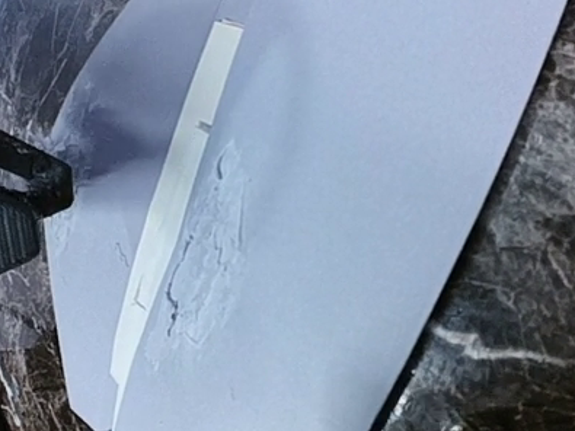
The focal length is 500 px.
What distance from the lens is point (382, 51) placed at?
0.369 ft

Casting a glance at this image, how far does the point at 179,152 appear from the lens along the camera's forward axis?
6.39 inches

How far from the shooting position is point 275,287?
0.420 ft

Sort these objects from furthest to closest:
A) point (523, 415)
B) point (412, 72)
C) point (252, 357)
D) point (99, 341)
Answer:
point (99, 341)
point (252, 357)
point (412, 72)
point (523, 415)

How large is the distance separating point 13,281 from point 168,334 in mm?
190

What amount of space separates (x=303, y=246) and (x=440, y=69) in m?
0.054

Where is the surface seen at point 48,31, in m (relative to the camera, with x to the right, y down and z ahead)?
(-0.158, -0.119, 0.287)

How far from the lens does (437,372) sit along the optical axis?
99 millimetres

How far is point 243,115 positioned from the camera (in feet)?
0.466

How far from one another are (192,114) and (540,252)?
115mm

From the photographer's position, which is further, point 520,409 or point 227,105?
point 227,105

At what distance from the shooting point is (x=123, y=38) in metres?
0.196

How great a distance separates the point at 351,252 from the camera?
0.372 feet

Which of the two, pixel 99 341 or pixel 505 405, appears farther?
pixel 99 341

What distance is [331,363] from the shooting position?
114 mm

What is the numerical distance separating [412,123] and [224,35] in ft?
0.252

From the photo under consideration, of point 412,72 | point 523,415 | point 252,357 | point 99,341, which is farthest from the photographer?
point 99,341

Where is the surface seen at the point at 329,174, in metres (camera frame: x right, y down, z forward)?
(0.010, -0.010, 0.120)

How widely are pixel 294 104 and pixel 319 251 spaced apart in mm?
39

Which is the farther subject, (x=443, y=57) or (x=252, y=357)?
(x=252, y=357)

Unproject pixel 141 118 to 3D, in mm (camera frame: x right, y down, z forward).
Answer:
(-54, -35, 177)

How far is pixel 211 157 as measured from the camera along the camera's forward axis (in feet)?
0.493
